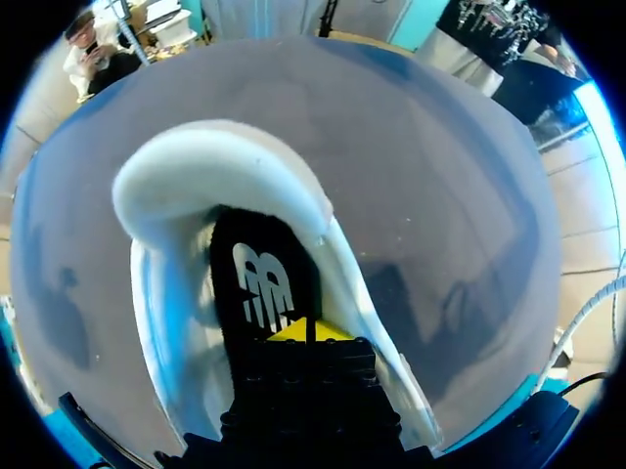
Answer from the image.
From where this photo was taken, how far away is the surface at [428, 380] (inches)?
Estimated at 5.8 in.

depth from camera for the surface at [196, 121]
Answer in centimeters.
It's about 13.9 cm away.

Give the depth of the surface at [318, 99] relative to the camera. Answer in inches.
Roughly 6.6 in from the viewpoint.

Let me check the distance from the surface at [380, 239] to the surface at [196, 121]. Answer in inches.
That's roughly 7.4 in.

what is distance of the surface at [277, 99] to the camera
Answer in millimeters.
The depth is 161 mm.

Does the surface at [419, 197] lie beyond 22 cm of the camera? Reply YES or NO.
NO

